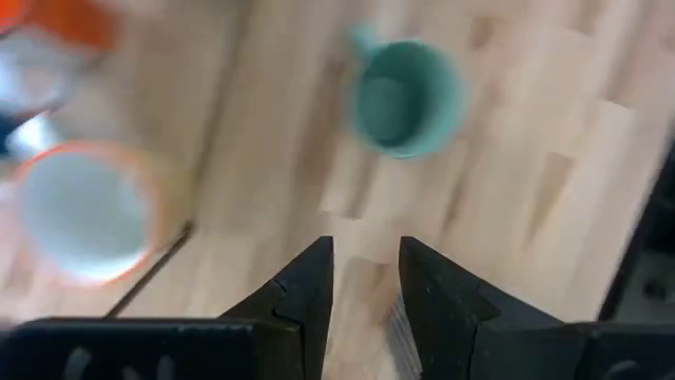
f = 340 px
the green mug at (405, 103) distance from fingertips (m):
0.27
